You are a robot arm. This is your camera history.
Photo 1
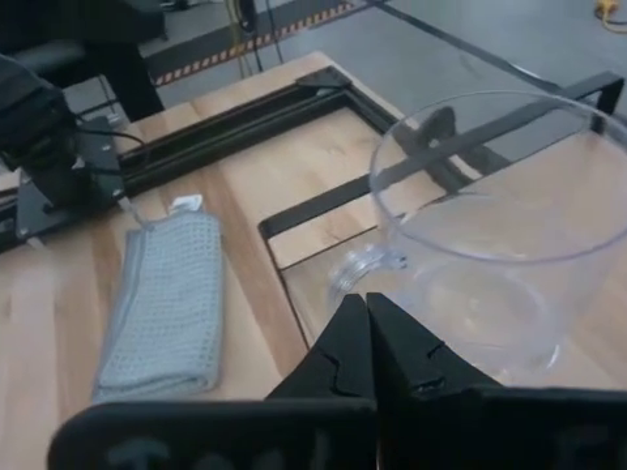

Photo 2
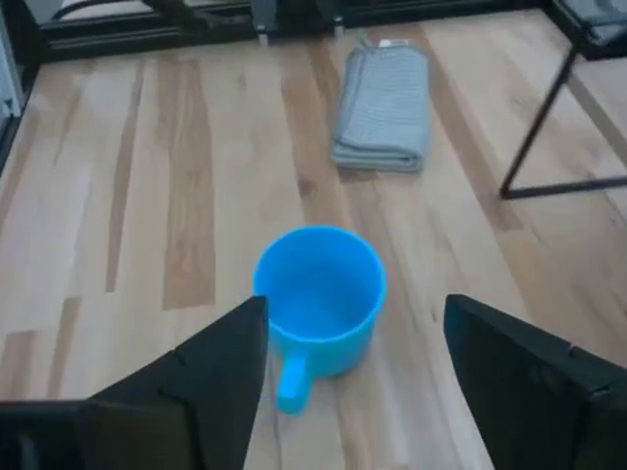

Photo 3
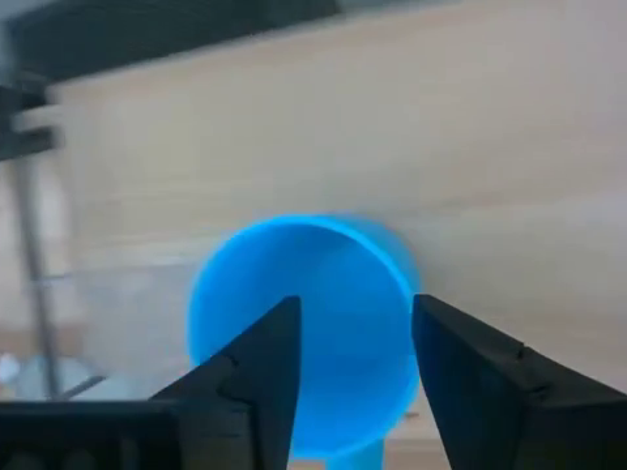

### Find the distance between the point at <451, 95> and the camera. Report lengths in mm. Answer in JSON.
{"answer_mm": 212}

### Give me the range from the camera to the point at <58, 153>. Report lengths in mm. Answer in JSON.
{"answer_mm": 287}

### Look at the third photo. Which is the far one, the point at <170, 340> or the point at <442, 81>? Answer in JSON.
{"answer": "point at <170, 340>"}

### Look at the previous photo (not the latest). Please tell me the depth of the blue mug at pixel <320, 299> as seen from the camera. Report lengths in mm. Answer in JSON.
{"answer_mm": 351}

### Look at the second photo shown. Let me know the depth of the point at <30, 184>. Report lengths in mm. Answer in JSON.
{"answer_mm": 456}

